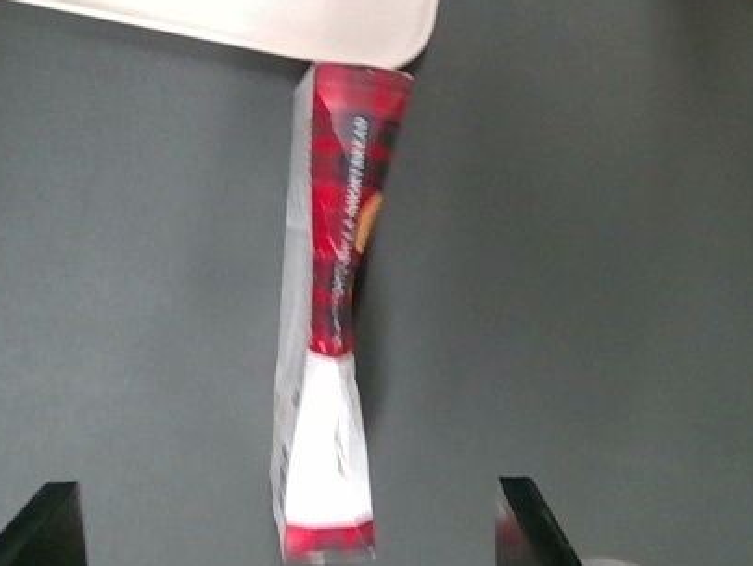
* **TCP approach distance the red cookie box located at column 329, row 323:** 128 millimeters
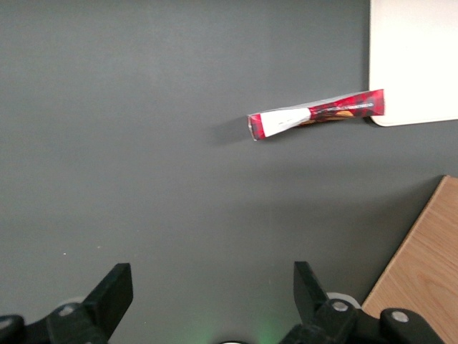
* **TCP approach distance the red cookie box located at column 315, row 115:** 277 millimeters
